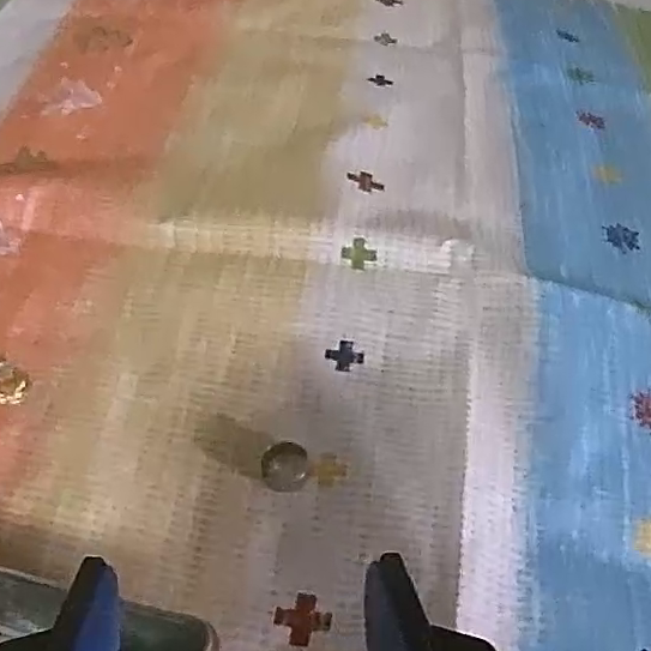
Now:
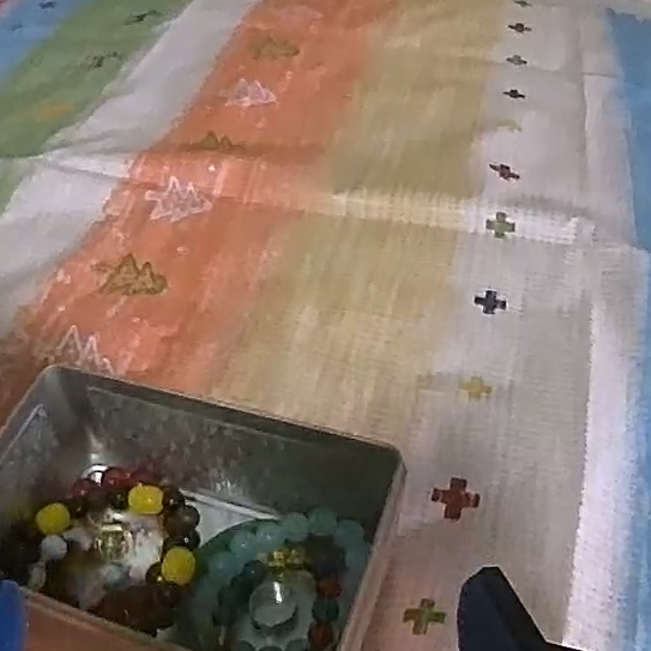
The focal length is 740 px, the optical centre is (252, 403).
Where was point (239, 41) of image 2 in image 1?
[65, 32]
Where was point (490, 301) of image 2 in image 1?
[345, 354]
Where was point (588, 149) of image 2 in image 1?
[466, 145]
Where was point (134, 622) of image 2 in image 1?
out of view
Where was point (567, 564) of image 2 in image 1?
out of view
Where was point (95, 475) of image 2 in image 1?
out of view
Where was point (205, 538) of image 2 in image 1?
out of view
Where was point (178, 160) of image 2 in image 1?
out of view
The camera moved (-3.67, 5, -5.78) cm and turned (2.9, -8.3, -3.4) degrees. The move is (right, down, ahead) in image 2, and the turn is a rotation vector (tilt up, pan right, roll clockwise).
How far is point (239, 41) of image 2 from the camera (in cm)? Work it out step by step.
In image 1: (65, 32)
Lens distortion: too large to triangulate
Depth ≈ 55.4 cm
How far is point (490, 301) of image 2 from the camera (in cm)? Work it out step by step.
In image 1: (345, 354)
Lens distortion: too large to triangulate
Depth ≈ 36.2 cm
